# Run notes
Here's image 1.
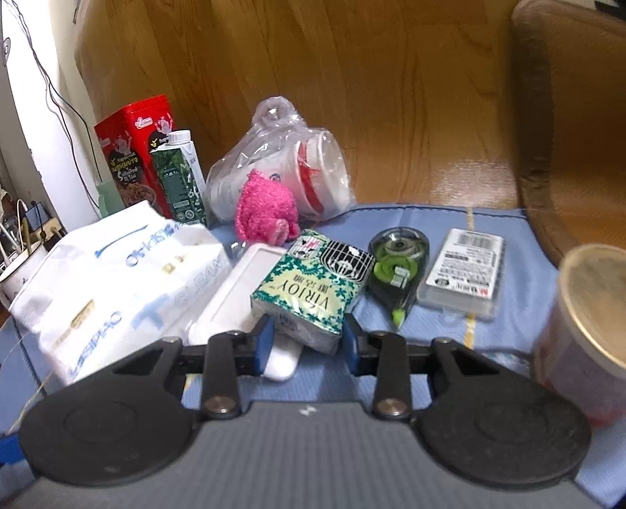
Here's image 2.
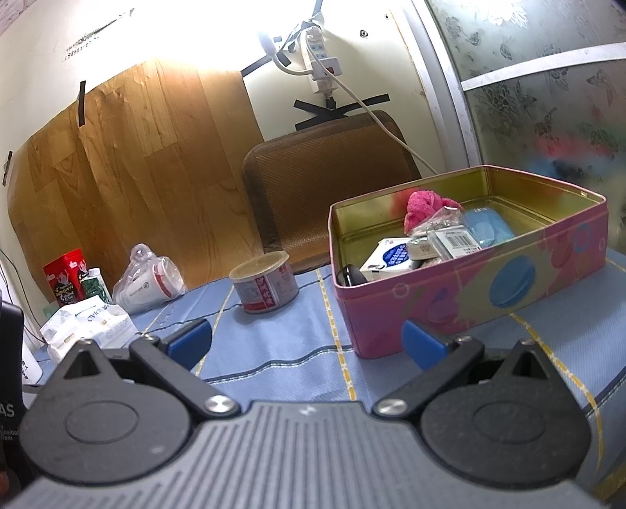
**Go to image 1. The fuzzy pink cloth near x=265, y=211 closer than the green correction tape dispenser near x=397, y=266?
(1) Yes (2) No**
2

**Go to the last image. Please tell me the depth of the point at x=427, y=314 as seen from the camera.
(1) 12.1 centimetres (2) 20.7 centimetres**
2

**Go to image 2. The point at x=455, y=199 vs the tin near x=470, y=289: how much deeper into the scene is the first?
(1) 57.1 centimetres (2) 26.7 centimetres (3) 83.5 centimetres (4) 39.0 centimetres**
2

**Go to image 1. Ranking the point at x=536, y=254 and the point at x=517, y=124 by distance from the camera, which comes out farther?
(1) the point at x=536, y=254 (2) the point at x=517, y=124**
2

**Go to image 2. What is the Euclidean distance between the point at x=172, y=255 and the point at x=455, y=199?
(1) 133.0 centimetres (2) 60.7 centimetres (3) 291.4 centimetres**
2

